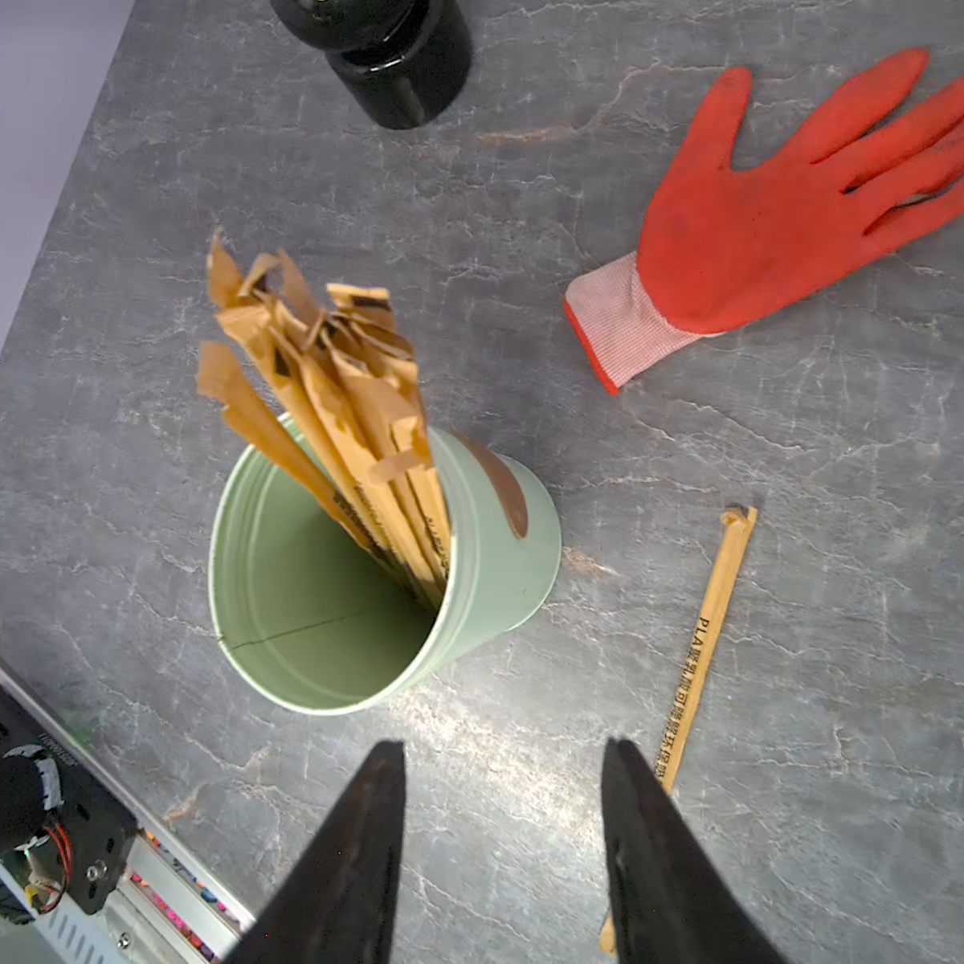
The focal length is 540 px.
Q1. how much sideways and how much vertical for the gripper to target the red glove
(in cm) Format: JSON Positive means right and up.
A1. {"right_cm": 13.4, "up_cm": 6.1}

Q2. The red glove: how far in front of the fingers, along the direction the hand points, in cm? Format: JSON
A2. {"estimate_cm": 25.5}

